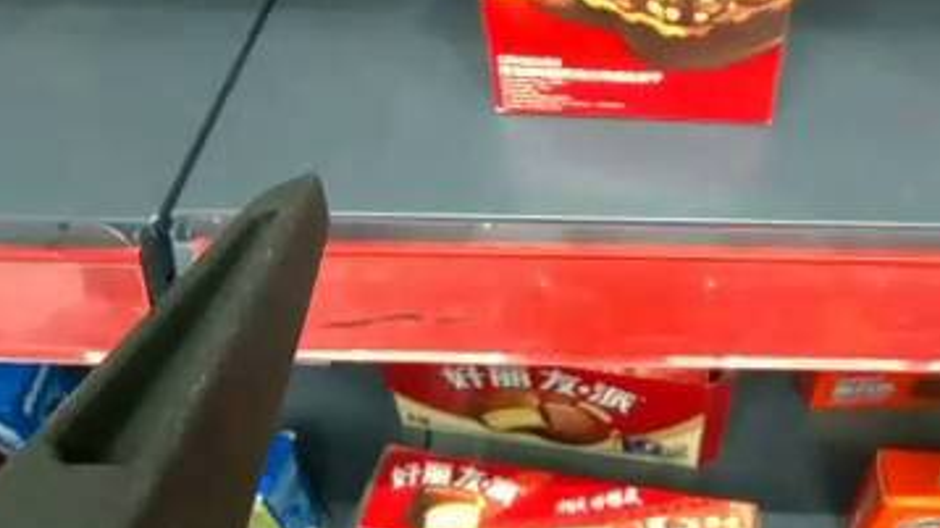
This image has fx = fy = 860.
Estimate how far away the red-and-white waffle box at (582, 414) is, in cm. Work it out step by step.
Real size ≈ 26.5 cm
Edges: (399, 408), (727, 419)
Size in the image = √((727 − 399)² + (419 − 408)²) = 328 px
Depth = focal length × real size / size in the image = 860 × 26.5 / 328 = 69.5 cm
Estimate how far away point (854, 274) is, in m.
0.29
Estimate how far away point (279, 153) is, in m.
0.31
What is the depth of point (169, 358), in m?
0.09
